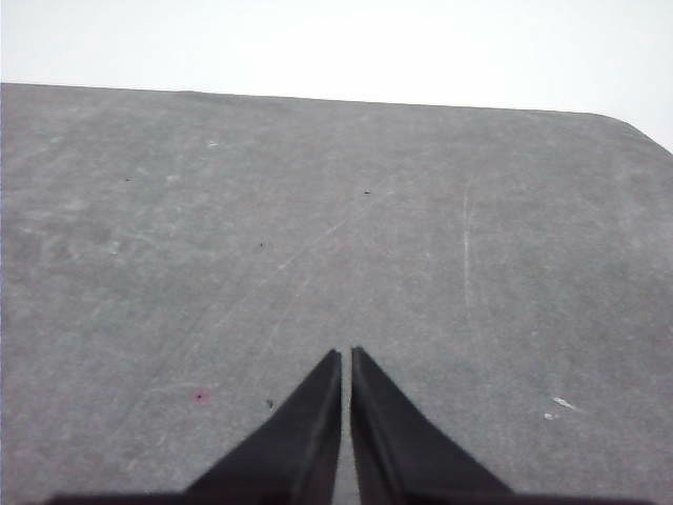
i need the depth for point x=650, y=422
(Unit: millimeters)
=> 249
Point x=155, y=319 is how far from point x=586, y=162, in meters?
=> 0.481
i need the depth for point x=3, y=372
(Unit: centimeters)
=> 25.3
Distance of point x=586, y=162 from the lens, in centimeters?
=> 53.9
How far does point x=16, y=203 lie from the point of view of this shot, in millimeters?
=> 399
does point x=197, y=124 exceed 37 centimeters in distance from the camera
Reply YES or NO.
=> YES.
